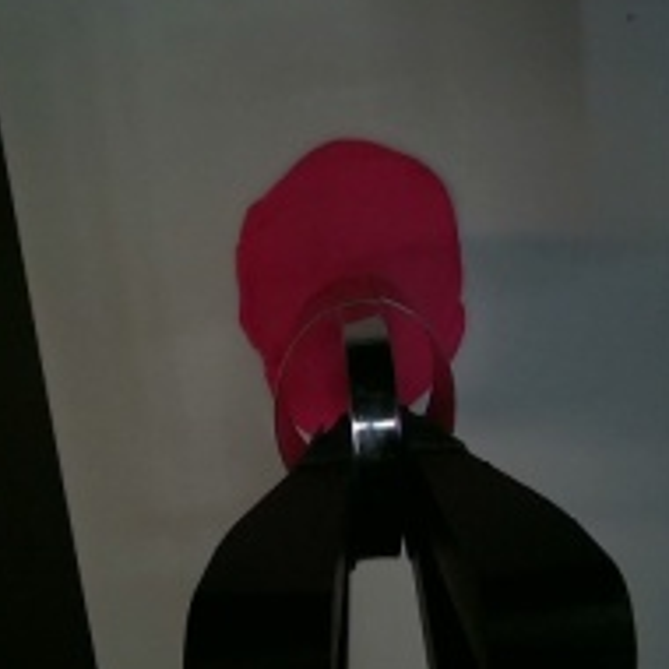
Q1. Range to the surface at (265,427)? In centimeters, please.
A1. 25 centimeters

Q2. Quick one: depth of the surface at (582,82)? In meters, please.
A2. 0.24 meters

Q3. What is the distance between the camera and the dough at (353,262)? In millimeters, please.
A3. 227 millimeters

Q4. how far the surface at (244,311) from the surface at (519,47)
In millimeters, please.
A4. 144 millimeters

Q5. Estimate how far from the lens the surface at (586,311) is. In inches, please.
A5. 10 inches

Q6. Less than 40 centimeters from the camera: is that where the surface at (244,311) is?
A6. yes

